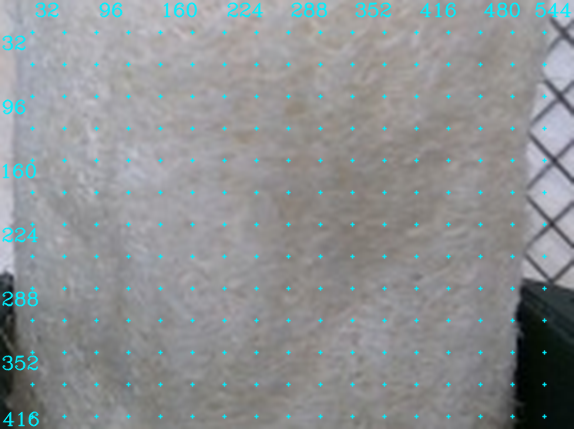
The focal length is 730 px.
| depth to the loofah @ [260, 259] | 2.7 in |
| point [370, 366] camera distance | 2.9 in |
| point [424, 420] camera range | 3.0 in |
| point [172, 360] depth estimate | 2.7 in |
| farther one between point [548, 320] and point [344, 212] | point [548, 320] |
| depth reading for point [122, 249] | 2.7 in |
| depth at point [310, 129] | 2.6 in |
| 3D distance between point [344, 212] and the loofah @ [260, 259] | 0.3 in |
